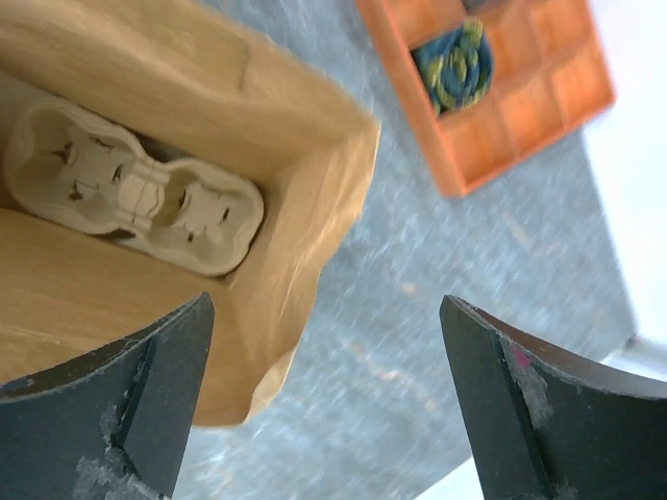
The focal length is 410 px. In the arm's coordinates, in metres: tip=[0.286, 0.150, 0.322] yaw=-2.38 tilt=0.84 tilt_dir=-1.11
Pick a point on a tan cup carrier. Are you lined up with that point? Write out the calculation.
Tan cup carrier: pixel (137, 188)
Where the gripper would land if it went straight down: (307, 295)
Offset right in the picture: about -0.093 m
Offset up in the picture: about 0.064 m
Picture right, in the arm's axes = (cos(yaw), sin(yaw)) = (cos(-2.38), sin(-2.38)) = (-0.724, -0.690)
Picture up, in the arm's axes = (-sin(yaw), cos(yaw)) = (0.690, -0.724)
Move = offset right * picture right + offset up * picture up = -0.093 * (-0.724, -0.690) + 0.064 * (0.690, -0.724) = (0.111, 0.018) m
Goal = tip + move = (0.286, 0.150) + (0.111, 0.018) = (0.397, 0.168) m
Distance to move = sqrt(0.111^2 + 0.018^2) = 0.112 m
Lined up (within 0.02 m)? 0.112 >= 0.02, so no
